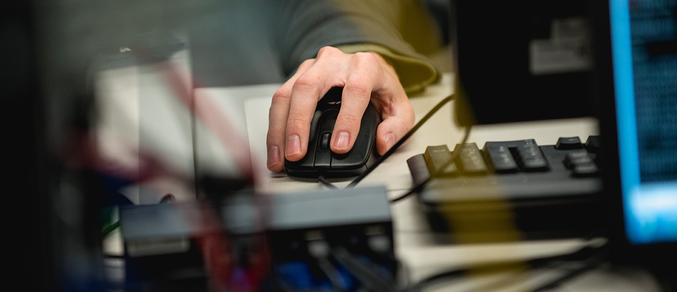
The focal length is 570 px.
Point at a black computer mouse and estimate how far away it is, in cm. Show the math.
Location: (323, 138)
Endpoints: (304, 177), (372, 104)
Apparent size = √((372 - 304)² + (177 - 104)²) = 100 px
Actual size ≈ 6.6 cm
Depth = focal length · actual size / apparent size = 570 · 6.6 / 100 = 37.6 cm
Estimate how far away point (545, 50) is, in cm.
31.2
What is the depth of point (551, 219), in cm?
29.9
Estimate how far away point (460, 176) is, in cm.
31.8
